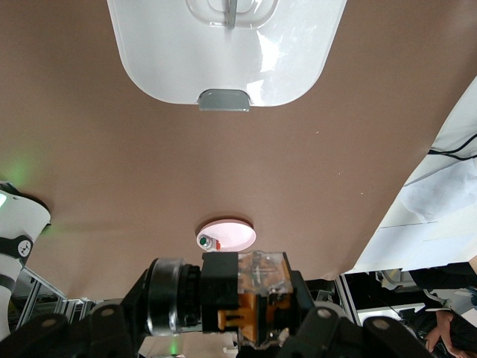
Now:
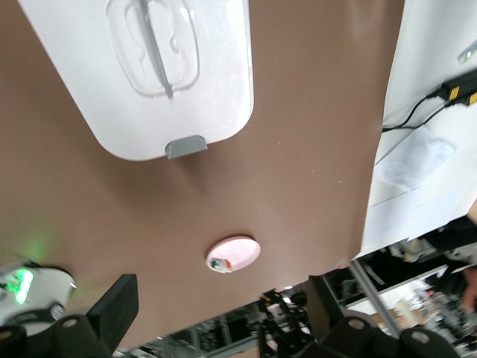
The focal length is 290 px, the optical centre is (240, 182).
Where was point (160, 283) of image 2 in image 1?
[142, 244]
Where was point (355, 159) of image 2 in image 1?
[386, 174]
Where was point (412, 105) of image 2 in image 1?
[470, 134]
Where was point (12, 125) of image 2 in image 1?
[18, 15]
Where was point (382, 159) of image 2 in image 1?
[414, 183]
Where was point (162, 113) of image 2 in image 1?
[211, 49]
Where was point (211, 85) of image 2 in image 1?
[283, 30]
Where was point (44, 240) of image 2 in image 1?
[28, 165]
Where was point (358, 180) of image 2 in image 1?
[381, 197]
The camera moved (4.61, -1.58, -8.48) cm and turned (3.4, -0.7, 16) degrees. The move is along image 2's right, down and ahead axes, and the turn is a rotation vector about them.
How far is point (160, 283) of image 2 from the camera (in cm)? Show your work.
Match in image 1: (142, 244)
Lens distortion: small
Without the rotation = (142, 244) rotated by (-3.4, 0.7, -16) degrees = (168, 286)
Parallax in x = 168 - 160 = 8 px, too small to triangulate
Estimated depth ≈ 98.2 cm
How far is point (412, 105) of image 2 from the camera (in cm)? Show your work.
Match in image 1: (470, 134)
Lens distortion: small
Without the rotation = (470, 134) rotated by (-3.4, 0.7, -16) degrees = (453, 89)
Parallax in x = 453 - 412 = 41 px
Pixels from centre = 453 - 240 = 213 px
Depth = (focal length × move right - pixels from centre × move ahead) / parallax = (290 × 4.61 - 213 × (-8.48)) / 41 = (1336.9 - (-1806.24)) / 41 = 3143.14 / 41 = 76.7 cm
